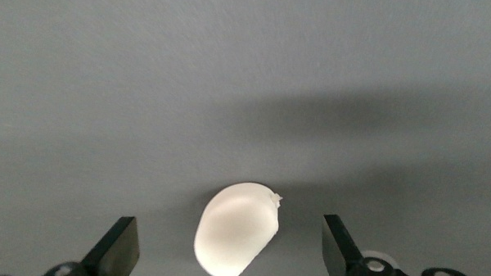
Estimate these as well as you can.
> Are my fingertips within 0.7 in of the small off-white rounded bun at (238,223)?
No.
